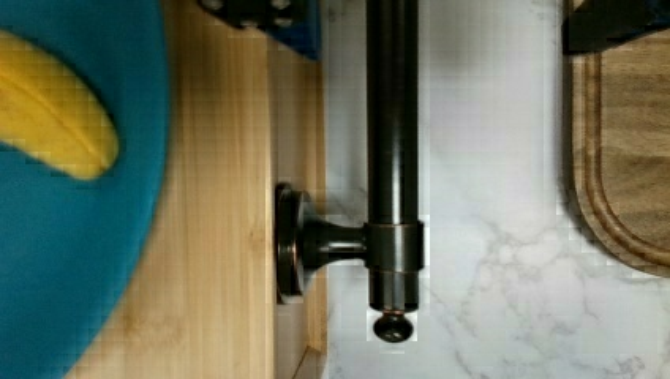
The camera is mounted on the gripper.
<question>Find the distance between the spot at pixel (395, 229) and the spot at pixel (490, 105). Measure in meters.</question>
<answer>0.120 m.</answer>
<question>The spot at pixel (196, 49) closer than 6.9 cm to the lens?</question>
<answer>No.</answer>
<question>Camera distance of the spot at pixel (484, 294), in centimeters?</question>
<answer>28.3 cm.</answer>
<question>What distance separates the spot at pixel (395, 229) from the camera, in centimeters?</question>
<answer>19.6 cm.</answer>
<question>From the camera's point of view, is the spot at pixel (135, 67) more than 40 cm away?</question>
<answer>No.</answer>
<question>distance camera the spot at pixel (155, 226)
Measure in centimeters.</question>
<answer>16.5 cm.</answer>
